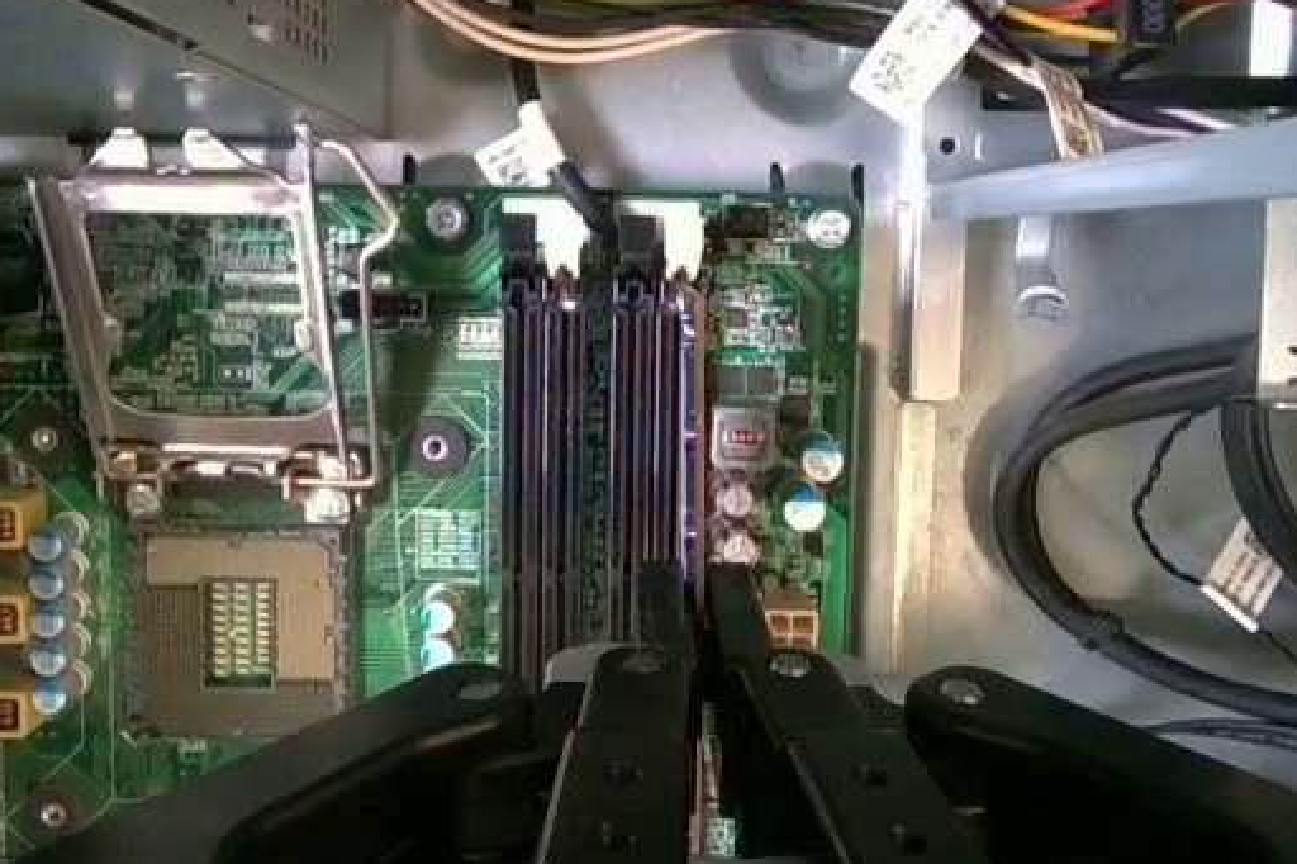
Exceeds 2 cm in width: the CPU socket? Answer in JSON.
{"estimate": true}
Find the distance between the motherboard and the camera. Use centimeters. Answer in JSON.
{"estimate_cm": 19.4}
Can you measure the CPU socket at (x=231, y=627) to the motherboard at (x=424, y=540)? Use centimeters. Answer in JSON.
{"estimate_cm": 4.1}
